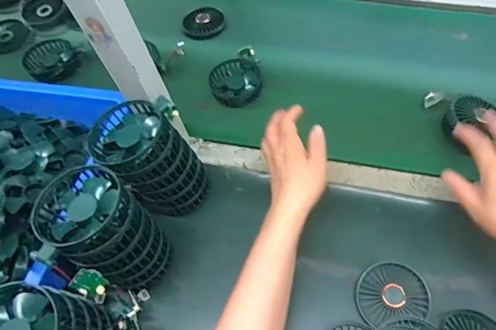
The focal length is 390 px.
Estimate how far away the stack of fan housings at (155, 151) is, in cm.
50.4
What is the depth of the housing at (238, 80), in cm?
67.0
